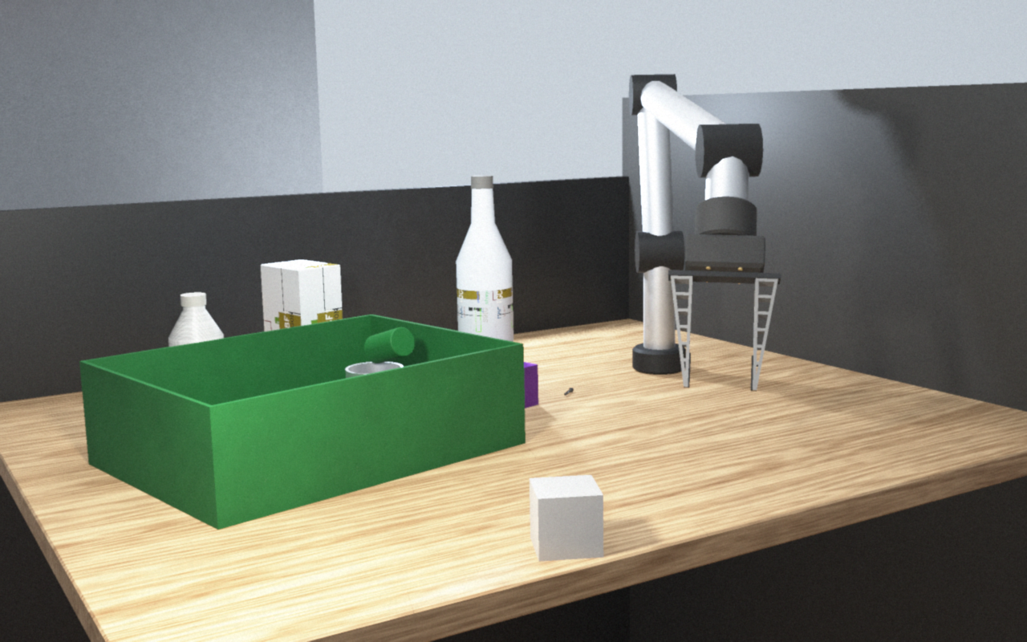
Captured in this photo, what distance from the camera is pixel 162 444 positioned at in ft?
3.796

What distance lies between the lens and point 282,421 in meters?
1.126

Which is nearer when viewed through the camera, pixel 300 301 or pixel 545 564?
pixel 545 564

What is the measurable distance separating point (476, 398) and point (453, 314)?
676 mm

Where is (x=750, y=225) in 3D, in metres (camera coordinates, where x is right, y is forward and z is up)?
(0.258, 1.254, 0.104)

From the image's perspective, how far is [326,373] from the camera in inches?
59.46

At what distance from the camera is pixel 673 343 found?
171.2cm

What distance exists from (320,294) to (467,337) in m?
0.259

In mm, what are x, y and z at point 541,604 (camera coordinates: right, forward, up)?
(23, 968, -238)

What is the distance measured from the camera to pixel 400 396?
122.2 centimetres

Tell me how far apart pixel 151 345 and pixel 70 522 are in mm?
616

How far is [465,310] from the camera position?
5.108 feet

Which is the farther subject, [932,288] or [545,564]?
[932,288]

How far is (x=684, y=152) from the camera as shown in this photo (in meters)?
1.967

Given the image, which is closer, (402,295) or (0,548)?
(0,548)

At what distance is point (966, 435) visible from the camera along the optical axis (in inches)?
53.28

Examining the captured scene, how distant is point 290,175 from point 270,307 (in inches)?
196.94
